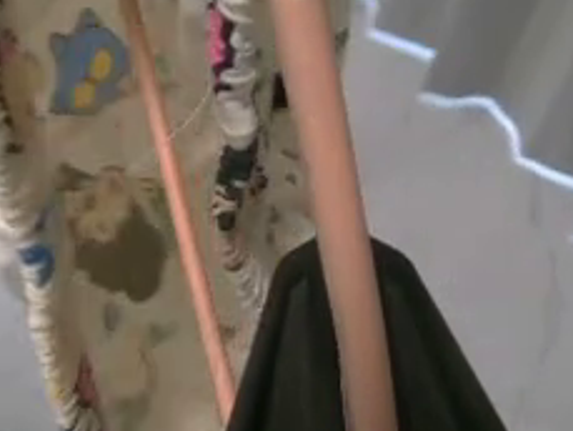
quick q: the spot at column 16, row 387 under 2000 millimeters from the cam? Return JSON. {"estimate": true}
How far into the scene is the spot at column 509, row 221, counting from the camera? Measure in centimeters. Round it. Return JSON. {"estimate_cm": 149}
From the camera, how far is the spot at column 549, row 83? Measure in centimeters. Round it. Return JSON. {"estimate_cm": 148}
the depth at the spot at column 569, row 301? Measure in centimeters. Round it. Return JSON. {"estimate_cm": 139}
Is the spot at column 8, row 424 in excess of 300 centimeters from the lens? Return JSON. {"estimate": false}
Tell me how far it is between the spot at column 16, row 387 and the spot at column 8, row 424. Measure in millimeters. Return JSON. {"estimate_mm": 60}
